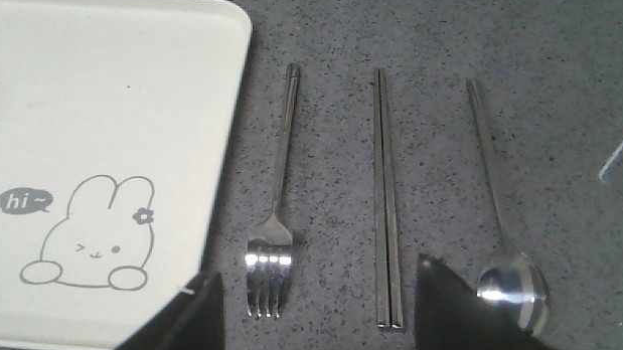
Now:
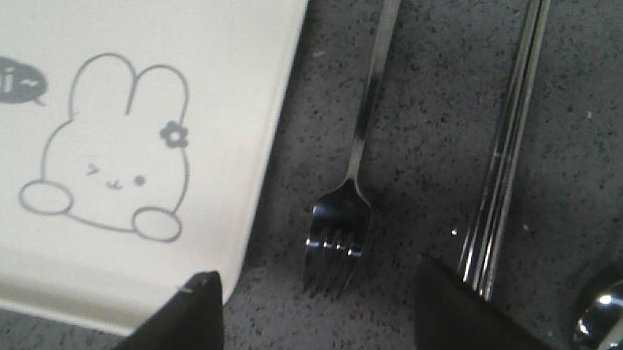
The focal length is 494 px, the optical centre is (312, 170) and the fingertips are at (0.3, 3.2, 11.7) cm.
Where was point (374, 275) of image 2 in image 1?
[307, 293]
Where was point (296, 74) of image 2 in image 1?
[229, 169]
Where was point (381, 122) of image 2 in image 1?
[294, 189]
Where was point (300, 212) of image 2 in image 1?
[242, 256]
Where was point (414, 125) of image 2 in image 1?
[317, 188]
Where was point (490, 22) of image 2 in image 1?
[354, 126]
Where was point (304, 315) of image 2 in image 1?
[252, 335]
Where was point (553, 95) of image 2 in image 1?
[407, 157]
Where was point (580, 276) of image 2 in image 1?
[470, 269]
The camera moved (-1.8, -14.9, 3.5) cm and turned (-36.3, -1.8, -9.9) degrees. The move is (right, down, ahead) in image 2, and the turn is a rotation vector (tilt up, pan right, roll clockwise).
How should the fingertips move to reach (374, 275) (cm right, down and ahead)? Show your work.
Same point in image 1: (307, 293)
Lens distortion: small
Without the rotation = (307, 293) rotated by (36.3, 1.8, 9.9) degrees = (330, -33)
Parallax in y = -33 − 275 = -308 px
Pixels from centre = -33 − 170 = -203 px
Depth = (focal length × move down − pixels from centre × move ahead) ÷ parallax = (494 × (-14.9) − (-203) × 3.5) ÷ (-308) = (-7360.6 − (-710.5)) ÷ (-308) = -6650.1 ÷ (-308) = 21.6 cm
Right of the camera = (x − centre x) × depth ÷ focal length = (374 − 312) × 21.6 ÷ 494 = 2.7 cm
Down from the camera = (y − centre y) × depth ÷ focal length = (275 − 170) × 21.6 ÷ 494 = 4.6 cm
From the fingertips = (right, down, depth) − fingertips = (2.7, 4.6, 21.6) − (0.3, 3.2, 11.7) = (2.4, 1.4, 9.9) cm
Between the fingers? no
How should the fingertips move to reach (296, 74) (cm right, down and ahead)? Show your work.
Same point in image 1: (229, 169)
Lens distortion: small
Without the rotation = (229, 169) rotated by (36.3, 1.8, 9.9) degrees = (261, -210)
Parallax in y = -210 − 74 = -284 px
Pixels from centre = -210 − 170 = -380 px
Depth = (focal length × move down − pixels from centre × move ahead) ÷ parallax = (494 × (-14.9) − (-380) × 3.5) ÷ (-284) = (-7360.6 − (-1330)) ÷ (-284) = -6030.6 ÷ (-284) = 21.2 cm
Right of the camera = (x − centre x) × depth ÷ focal length = (296 − 312) × 21.2 ÷ 494 = -0.7 cm
Down from the camera = (y − centre y) × depth ÷ focal length = (74 − 170) × 21.2 ÷ 494 = -4.1 cm
From the fingertips = (right, down, depth) − fingertips = (-0.7, -4.1, 21.2) − (0.3, 3.2, 11.7) = (-1.0, -7.3, 9.5) cm
Between the fingers? no
